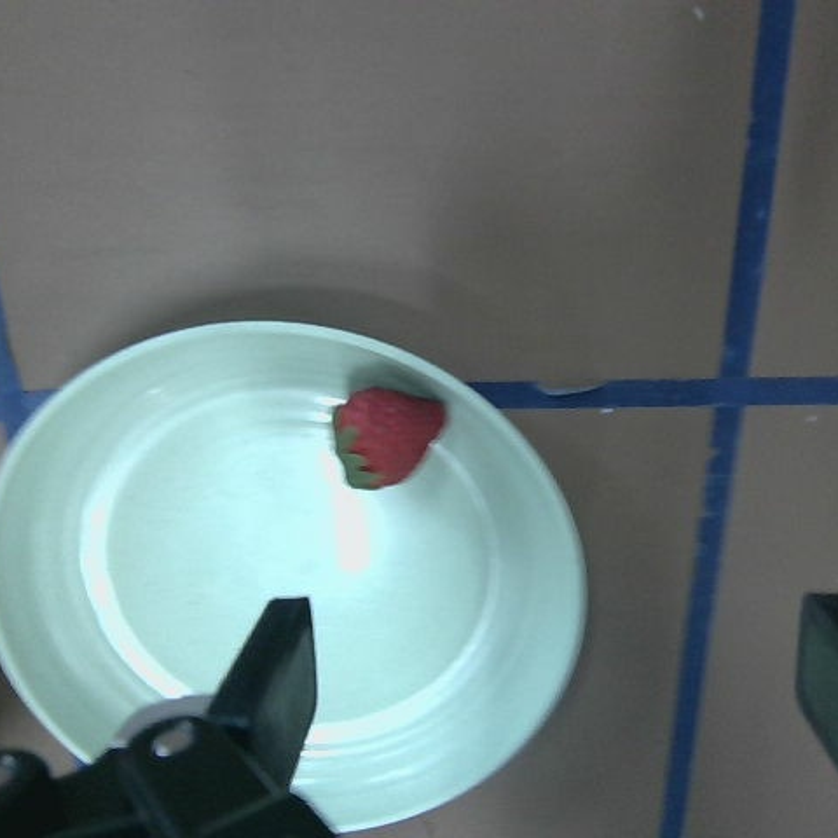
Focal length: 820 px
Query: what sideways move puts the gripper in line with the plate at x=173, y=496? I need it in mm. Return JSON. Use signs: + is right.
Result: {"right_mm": -123}
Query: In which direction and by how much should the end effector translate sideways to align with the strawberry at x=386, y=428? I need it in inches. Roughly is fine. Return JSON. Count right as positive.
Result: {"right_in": -2}
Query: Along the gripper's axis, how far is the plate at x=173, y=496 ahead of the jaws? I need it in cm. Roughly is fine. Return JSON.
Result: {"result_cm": 11}
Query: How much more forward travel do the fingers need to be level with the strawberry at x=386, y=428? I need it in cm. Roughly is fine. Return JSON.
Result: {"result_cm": 8}
